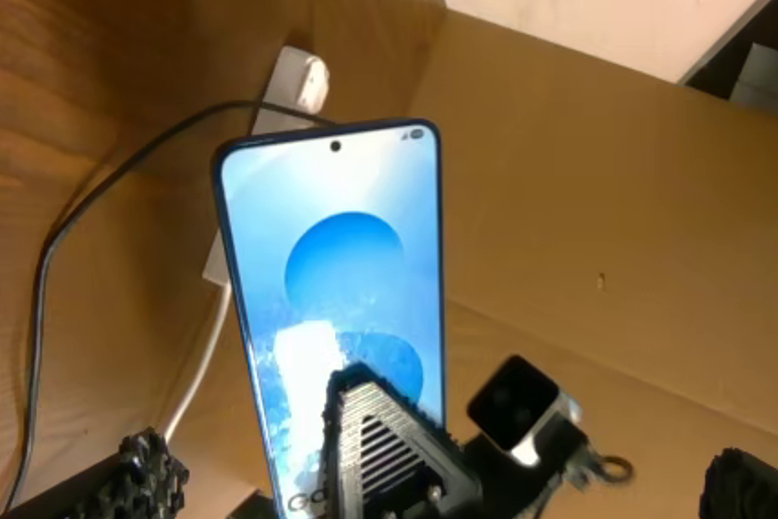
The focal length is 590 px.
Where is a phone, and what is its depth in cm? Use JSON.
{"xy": [325, 190], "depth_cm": 18.9}
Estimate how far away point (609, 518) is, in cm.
83.7
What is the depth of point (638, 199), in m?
0.832
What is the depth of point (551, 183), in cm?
85.3
